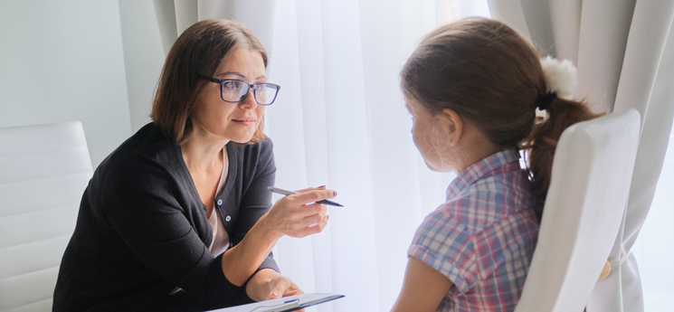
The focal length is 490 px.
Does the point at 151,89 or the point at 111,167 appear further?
the point at 151,89

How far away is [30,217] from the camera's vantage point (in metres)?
1.42

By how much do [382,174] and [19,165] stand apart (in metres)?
1.06

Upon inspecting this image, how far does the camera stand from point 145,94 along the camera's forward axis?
8.18 ft

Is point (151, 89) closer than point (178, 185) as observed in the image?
No

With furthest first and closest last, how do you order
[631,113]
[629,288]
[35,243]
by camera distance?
[35,243] > [629,288] > [631,113]

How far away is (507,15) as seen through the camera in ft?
3.92

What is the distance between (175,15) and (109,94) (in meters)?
0.76

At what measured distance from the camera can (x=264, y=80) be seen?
1.27 meters

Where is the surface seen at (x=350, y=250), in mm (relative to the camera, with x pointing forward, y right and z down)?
(1694, 47, 326)

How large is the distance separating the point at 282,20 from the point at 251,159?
596 mm

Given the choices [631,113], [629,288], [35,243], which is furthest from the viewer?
[35,243]

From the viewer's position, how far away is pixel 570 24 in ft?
3.75

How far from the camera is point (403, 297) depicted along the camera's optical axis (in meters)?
0.75

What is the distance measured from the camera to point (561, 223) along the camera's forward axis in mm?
572

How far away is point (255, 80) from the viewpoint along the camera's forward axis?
4.08 feet

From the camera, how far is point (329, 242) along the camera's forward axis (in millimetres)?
1792

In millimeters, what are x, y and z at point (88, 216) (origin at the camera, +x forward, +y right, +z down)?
(1227, -619, 151)

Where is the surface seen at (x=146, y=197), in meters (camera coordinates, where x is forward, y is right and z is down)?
(1.13, -0.44, 0.10)

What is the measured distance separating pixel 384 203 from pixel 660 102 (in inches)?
31.0

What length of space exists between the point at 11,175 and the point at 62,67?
1073mm

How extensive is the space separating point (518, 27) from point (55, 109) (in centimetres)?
207

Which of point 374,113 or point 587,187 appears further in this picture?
point 374,113
